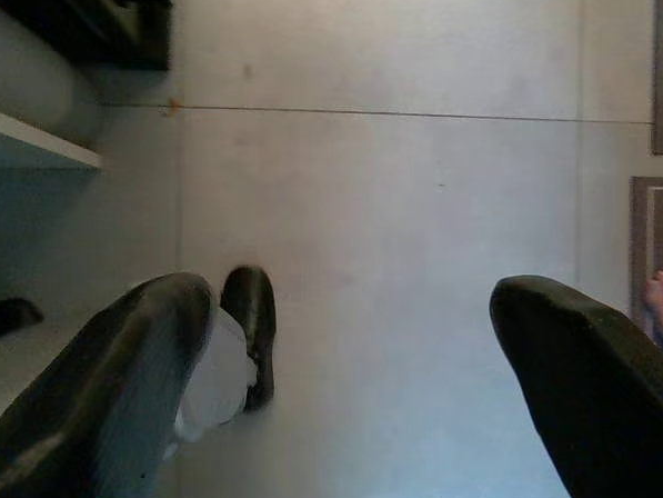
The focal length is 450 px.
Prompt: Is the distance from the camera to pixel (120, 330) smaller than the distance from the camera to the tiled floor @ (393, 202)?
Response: Yes.

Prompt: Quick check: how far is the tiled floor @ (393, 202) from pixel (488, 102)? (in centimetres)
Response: 20.0

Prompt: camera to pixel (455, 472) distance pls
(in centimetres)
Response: 68.4

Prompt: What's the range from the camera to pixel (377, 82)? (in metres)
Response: 0.626

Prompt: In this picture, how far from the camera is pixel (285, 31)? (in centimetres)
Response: 61.0

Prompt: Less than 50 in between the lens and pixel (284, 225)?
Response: Yes.

